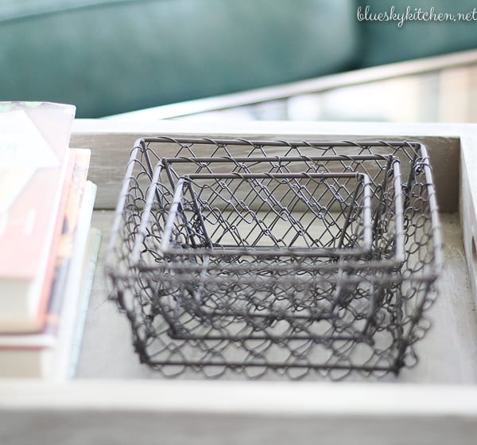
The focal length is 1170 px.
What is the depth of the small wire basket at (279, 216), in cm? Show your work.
Opposite edges: (168, 216), (371, 216)
Real span ~ 19.0 cm
Span in the image = 371 - 168 = 203 px
Distance = focal length * real span / span in the image = 1170 * 19.0 / 203 = 109.5 cm
